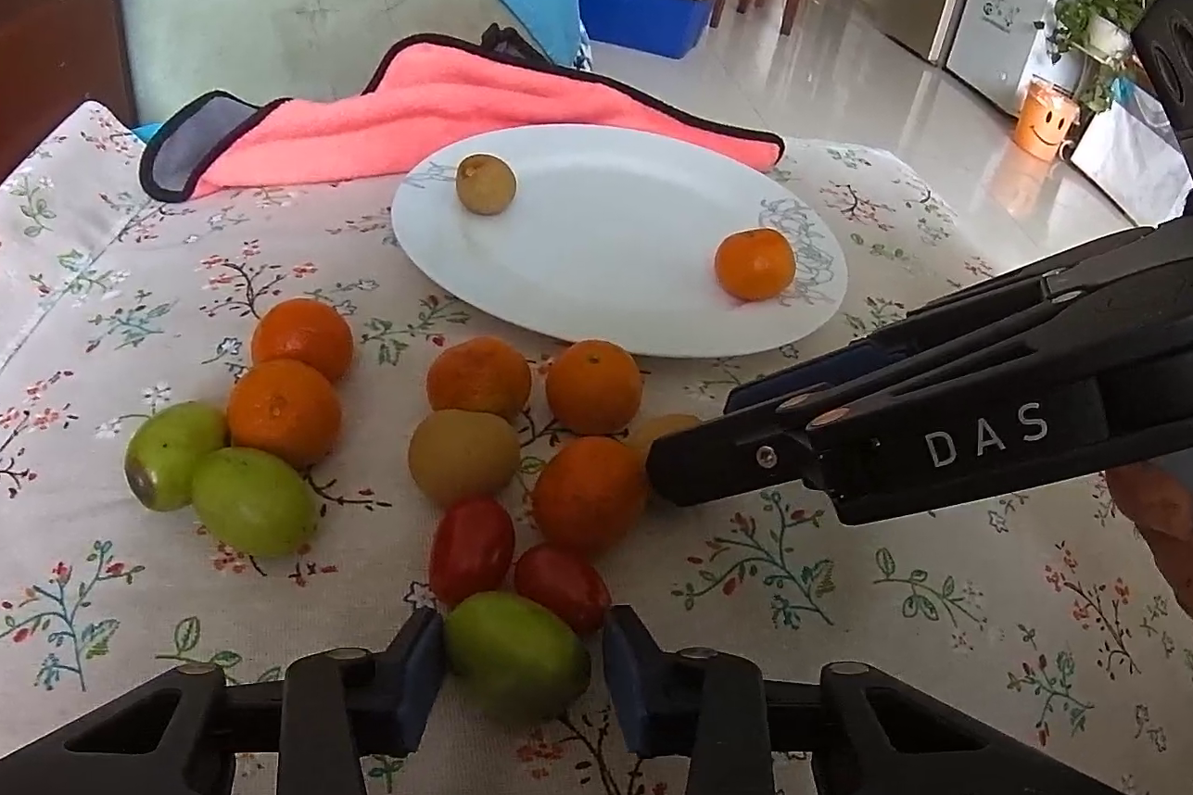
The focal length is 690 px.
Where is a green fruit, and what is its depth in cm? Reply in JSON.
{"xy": [516, 654], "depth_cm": 14.8}
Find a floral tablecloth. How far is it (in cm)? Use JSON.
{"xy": [65, 560], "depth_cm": 17.2}
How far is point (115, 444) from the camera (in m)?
0.201
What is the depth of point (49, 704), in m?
0.144
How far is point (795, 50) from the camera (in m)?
1.924
